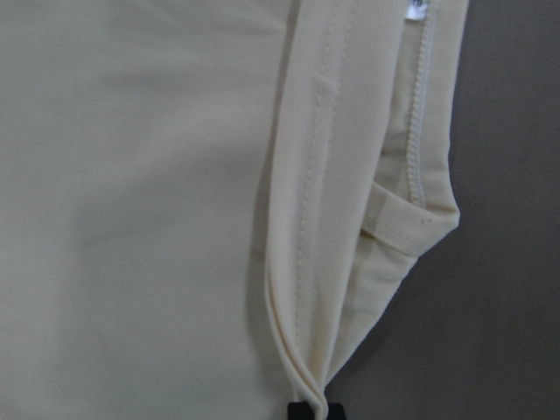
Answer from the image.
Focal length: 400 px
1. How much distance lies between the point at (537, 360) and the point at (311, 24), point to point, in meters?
~0.163 meters
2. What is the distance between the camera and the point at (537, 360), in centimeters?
Approximately 16.6 centimeters.
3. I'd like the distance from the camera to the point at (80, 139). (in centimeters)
15.0 centimeters or so.
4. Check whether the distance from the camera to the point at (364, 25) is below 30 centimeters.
yes
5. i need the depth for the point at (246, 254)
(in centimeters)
Roughly 15.6 centimeters.
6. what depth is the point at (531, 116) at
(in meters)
Somewhere near 0.160 meters.
